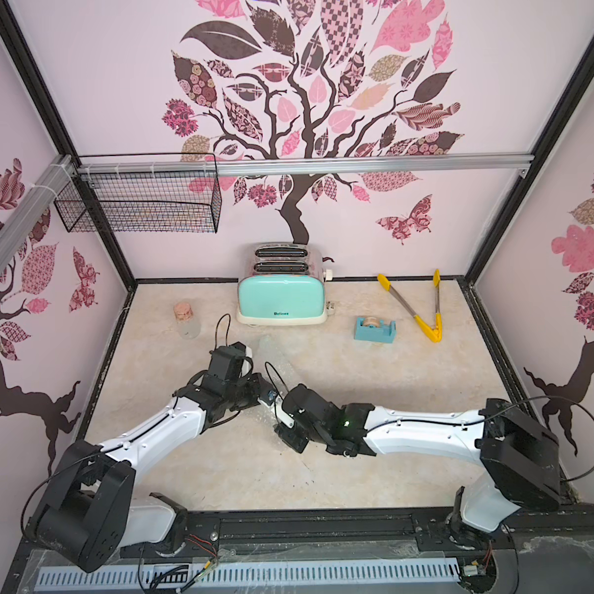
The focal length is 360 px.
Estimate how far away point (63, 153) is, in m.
0.883
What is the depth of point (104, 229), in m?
1.058
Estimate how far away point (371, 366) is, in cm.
102.2
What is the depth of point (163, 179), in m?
0.928
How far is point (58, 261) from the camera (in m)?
0.878
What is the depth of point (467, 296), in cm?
121.7
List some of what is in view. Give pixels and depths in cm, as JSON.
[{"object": "small pink lidded jar", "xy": [188, 327], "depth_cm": 106.8}, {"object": "black wire basket", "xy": [96, 197], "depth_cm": 100.4}, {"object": "mint green toaster", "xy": [285, 285], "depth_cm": 99.1}, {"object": "yellow metal kitchen tongs", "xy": [435, 333], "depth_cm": 106.2}]
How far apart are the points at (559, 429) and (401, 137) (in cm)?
83.3
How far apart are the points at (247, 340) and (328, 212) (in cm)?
45.9
